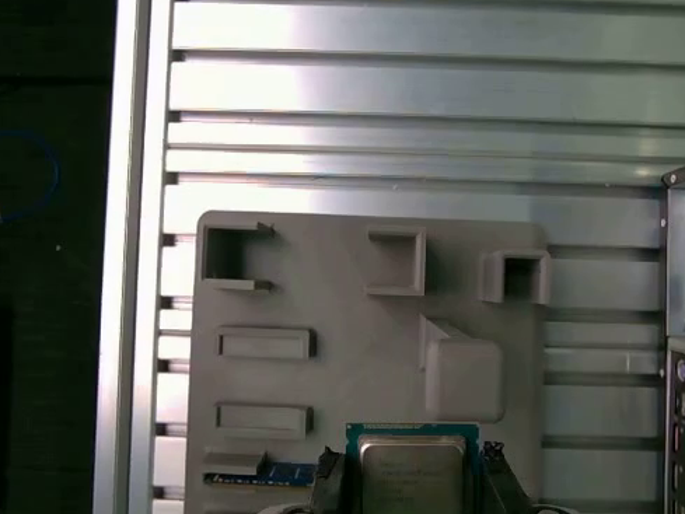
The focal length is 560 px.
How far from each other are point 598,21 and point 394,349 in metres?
0.248

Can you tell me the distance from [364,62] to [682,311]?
0.253 metres

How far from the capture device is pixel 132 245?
36.4 centimetres

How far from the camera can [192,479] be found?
347 millimetres

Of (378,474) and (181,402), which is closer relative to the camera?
(378,474)

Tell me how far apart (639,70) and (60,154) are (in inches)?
48.83

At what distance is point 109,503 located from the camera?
0.357m

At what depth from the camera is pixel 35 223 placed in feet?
4.155

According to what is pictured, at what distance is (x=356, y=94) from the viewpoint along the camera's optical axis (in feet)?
1.164

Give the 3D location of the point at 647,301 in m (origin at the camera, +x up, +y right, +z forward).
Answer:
(-0.028, 0.193, 0.335)

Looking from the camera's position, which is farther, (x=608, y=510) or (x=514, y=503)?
(x=608, y=510)

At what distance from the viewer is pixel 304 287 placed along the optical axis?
34.5cm

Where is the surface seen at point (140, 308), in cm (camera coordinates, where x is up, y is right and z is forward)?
(-3.3, -12.8, 36.0)

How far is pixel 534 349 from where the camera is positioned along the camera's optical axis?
33.4 cm

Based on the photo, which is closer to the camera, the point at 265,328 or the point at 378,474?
the point at 378,474

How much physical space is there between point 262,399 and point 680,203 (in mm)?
285

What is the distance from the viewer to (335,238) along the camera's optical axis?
1.132 feet

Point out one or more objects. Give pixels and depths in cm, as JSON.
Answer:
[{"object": "cpu", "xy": [412, 490], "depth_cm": 14.9}, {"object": "grey fixture plate", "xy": [338, 376], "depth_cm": 34.1}]
